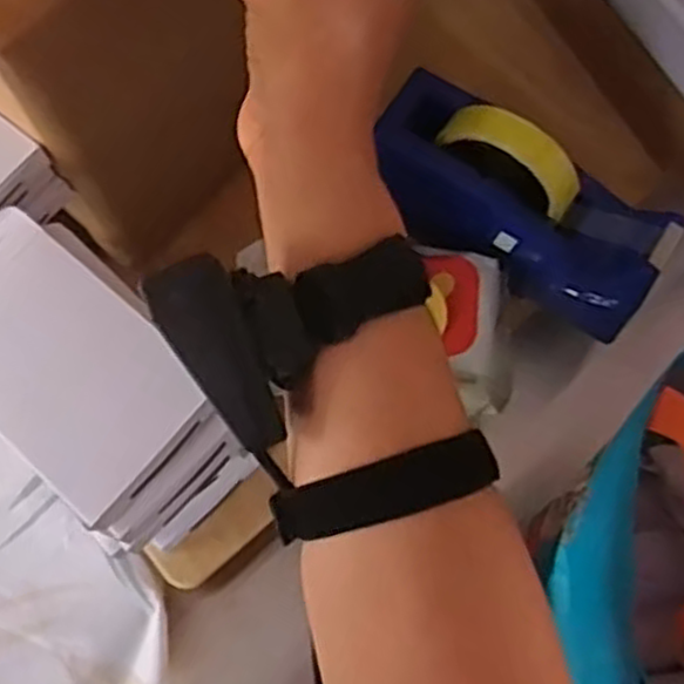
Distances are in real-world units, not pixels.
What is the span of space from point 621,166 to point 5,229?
0.455 metres

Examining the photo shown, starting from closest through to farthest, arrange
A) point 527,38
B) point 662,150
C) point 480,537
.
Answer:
point 480,537 → point 662,150 → point 527,38

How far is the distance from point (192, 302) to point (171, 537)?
0.293 m

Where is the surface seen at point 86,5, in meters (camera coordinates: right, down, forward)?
(-0.120, -0.159, 0.386)

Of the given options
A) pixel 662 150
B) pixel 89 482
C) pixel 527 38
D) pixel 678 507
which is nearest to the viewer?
pixel 89 482

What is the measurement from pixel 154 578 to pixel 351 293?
1.063 feet

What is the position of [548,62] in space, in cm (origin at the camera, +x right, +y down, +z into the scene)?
(16.8, -22.8, 68.8)

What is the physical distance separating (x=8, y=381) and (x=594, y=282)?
35.8cm

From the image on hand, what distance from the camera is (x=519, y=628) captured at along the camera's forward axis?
289mm

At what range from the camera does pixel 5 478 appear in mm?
565

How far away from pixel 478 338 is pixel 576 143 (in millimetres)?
238

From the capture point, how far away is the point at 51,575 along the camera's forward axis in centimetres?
54.6

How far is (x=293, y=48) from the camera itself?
0.980ft

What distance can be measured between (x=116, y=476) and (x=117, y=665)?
0.208 m

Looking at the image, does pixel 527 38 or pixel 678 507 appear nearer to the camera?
pixel 678 507

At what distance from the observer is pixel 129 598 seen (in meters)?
0.543

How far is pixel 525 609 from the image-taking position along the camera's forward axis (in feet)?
0.951

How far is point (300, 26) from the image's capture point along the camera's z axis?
29.9 cm

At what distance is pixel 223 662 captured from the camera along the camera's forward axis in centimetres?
62.6

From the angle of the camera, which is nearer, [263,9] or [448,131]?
[263,9]

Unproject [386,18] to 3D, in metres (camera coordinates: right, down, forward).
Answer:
(0.017, -0.125, 0.322)

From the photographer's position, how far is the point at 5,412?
40.0 cm

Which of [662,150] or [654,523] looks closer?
[654,523]
